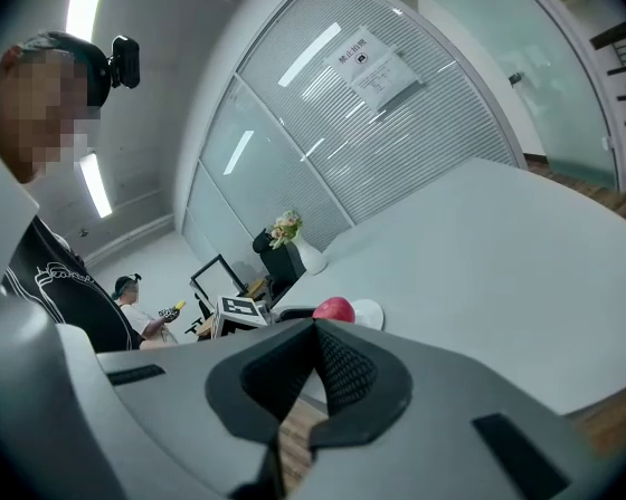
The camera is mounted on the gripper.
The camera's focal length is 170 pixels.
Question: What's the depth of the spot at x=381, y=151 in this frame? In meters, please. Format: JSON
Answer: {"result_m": 0.866}

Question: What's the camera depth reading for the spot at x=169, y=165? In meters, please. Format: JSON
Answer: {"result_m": 2.215}

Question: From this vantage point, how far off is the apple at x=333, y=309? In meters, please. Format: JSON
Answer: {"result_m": 0.278}

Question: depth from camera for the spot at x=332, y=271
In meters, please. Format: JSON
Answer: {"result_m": 0.696}

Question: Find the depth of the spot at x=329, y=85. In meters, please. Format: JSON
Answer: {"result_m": 0.781}

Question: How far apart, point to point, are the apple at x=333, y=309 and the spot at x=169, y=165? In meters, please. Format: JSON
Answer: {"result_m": 3.526}

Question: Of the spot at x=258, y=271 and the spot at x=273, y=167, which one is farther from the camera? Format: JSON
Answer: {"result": "spot at x=258, y=271"}

